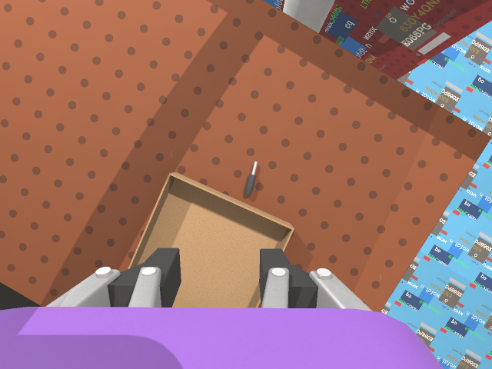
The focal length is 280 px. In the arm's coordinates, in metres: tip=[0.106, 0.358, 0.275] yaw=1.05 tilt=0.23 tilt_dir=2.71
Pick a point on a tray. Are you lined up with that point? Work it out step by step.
Tray: pixel (211, 243)
Spot straight below the gripper: (241, 200)
Offset right in the picture: about -0.039 m
Offset up in the picture: about -0.059 m
Picture right, in the arm's axes = (cos(yaw), sin(yaw)) = (cos(1.05), sin(1.05)) = (0.498, 0.867)
Picture up, in the arm's axes = (-sin(yaw), cos(yaw)) = (-0.867, 0.498)
Move = offset right * picture right + offset up * picture up = -0.039 * (0.498, 0.867) + (-0.059) * (-0.867, 0.498) = (0.032, -0.063) m
New position = tip + move = (0.106, 0.358) + (0.032, -0.063) = (0.138, 0.295) m
Distance to move = sqrt(0.032^2 + (-0.063)^2) = 0.071 m
Lined up (within 0.02 m)? 0.071 >= 0.02, so no
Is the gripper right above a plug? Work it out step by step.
Plug: pixel (250, 181)
Spot straight below the gripper: (241, 200)
Offset right in the picture: about 0.013 m
Offset up in the picture: about 0.026 m
Picture right, in the arm's axes = (cos(yaw), sin(yaw)) = (cos(1.05), sin(1.05)) = (0.498, 0.867)
Picture up, in the arm's axes = (-sin(yaw), cos(yaw)) = (-0.867, 0.498)
Move = offset right * picture right + offset up * picture up = 0.013 * (0.498, 0.867) + 0.026 * (-0.867, 0.498) = (-0.016, 0.024) m
New position = tip + move = (0.106, 0.358) + (-0.016, 0.024) = (0.090, 0.382) m
Distance to move = sqrt((-0.016)^2 + 0.024^2) = 0.029 m
Lined up (within 0.02 m)? 0.029 >= 0.02, so no
